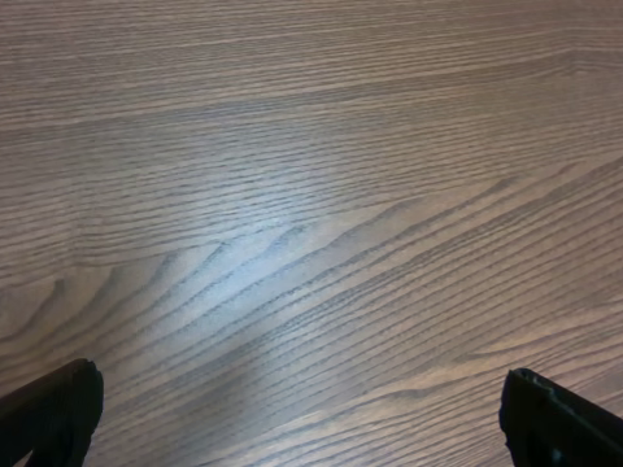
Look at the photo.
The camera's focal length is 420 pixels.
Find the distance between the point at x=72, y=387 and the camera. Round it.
8 centimetres
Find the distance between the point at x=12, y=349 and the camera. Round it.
22 centimetres
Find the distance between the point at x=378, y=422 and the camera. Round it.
28 centimetres
